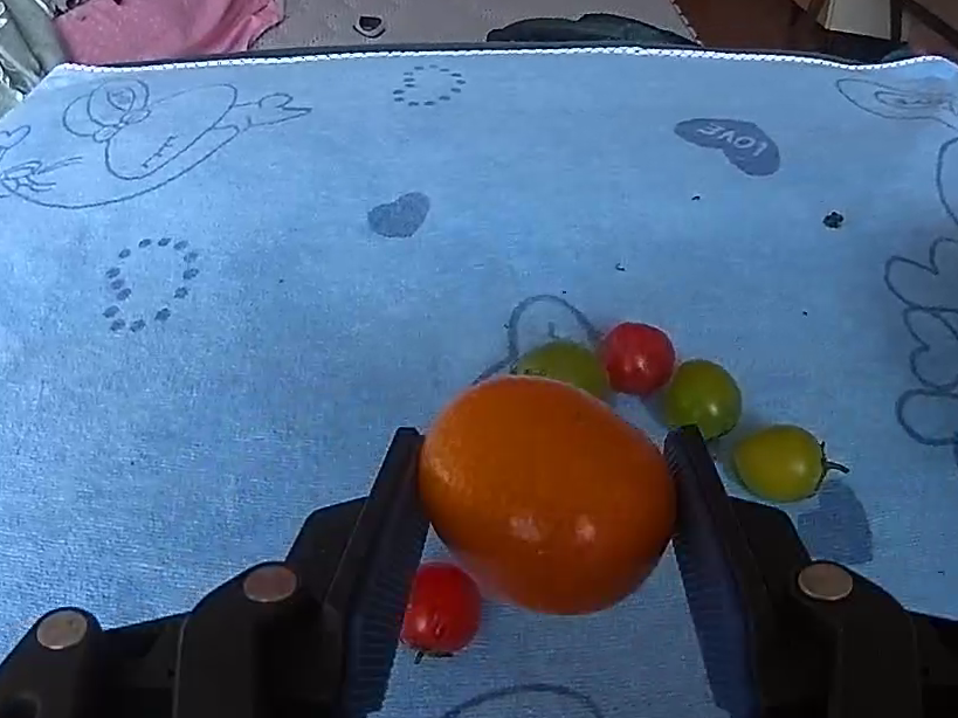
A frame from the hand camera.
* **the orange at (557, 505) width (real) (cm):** 3.9
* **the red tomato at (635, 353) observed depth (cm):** 26.8
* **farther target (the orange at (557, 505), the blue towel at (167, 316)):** blue towel
